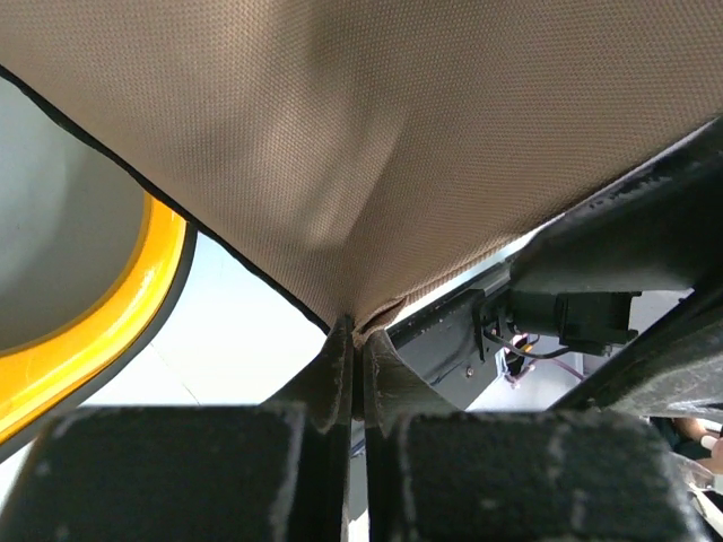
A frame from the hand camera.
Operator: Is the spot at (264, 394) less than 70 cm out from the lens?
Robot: Yes
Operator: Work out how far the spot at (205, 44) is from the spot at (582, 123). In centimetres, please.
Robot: Around 10.4 cm.
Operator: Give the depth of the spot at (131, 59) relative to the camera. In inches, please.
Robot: Roughly 4.9 in.
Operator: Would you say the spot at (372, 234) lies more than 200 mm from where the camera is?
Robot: No
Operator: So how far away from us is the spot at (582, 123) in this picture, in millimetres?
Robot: The spot at (582, 123) sits about 108 mm away.
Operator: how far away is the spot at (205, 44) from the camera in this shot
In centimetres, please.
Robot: About 12.4 cm from the camera.
